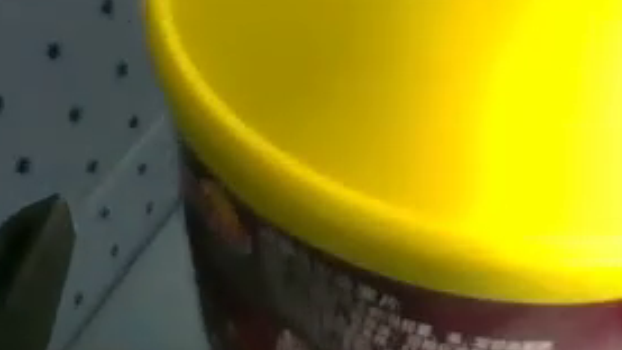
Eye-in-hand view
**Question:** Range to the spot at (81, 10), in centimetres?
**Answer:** 24.2 centimetres or so.

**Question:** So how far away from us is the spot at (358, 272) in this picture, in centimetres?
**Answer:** It's about 6.3 centimetres away.

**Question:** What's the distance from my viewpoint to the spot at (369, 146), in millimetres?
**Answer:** Around 62 millimetres.

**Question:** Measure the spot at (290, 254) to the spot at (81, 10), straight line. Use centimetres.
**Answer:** That's roughly 19.9 centimetres.

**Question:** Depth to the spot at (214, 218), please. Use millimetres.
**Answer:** Its depth is about 73 millimetres.

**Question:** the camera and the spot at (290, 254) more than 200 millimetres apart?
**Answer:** No

